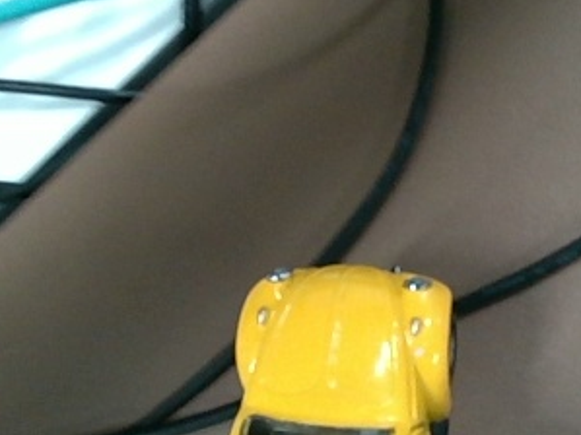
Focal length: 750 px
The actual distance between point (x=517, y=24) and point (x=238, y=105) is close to 94 mm.
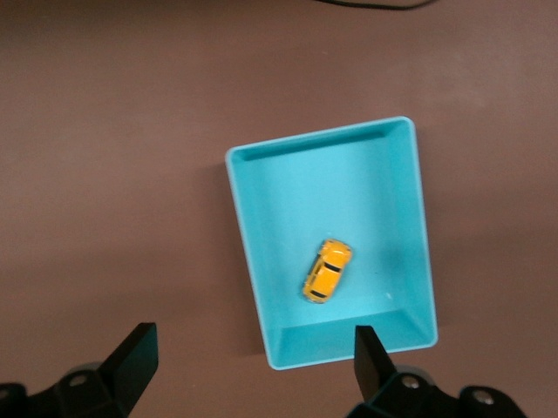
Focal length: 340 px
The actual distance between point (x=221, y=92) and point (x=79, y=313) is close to 450 mm.
